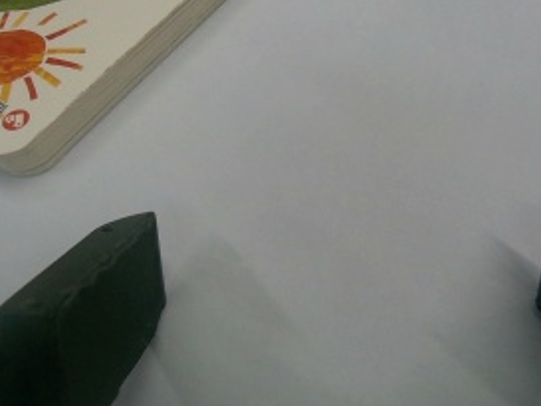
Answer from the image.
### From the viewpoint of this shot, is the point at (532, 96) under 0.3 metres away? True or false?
true

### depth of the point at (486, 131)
0.135 metres or so.

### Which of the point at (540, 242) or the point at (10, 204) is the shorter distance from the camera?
The point at (540, 242).

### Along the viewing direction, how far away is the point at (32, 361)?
Approximately 0.064 metres.

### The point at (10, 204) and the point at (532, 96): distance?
It comes to 0.174 metres.

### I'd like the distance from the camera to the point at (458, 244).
Depth: 0.119 metres.

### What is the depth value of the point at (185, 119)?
About 0.150 metres from the camera.

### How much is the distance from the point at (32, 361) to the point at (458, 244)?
I get 0.105 metres.

